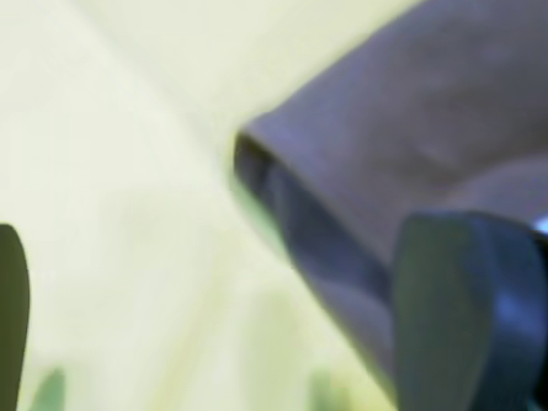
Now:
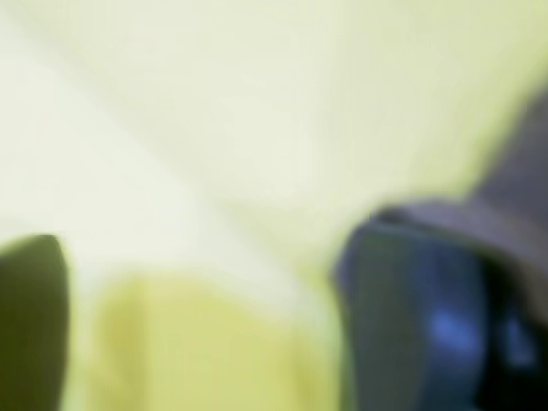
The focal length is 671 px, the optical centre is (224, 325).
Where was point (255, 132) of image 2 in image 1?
[188, 93]
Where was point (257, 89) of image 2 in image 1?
[193, 67]
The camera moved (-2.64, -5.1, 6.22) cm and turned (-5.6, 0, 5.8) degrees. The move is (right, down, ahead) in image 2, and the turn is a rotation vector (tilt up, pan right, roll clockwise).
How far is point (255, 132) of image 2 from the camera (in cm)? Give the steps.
In image 1: (188, 93)
Lens distortion: small
Without the rotation = (188, 93) rotated by (5.6, 0, -5.8) degrees = (159, 22)
Parallax in y = 22 − 132 = -110 px
Pixels from centre = 22 − 325 = -303 px
Depth = (focal length × move down − pixels from centre × move ahead) ÷ parallax = (671 × (-5.1) − (-303) × 6.22) ÷ (-110) = (-3422.1 − (-1884.66)) ÷ (-110) = -1537.44 ÷ (-110) = 14.0 cm
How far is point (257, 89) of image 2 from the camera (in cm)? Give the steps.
In image 1: (193, 67)
Lens distortion: small
Without the rotation = (193, 67) rotated by (5.6, 0, -5.8) degrees = (161, -7)
Parallax in x = 161 − 257 = -96 px
Pixels from centre = 161 − 224 = -63 px
Depth = (focal length × move right − pixels from centre × move ahead) ÷ parallax = (671 × (-2.64) − (-63) × 6.22) ÷ (-96) = (-1771.44 − (-391.86)) ÷ (-96) = -1379.58 ÷ (-96) = 14.4 cm
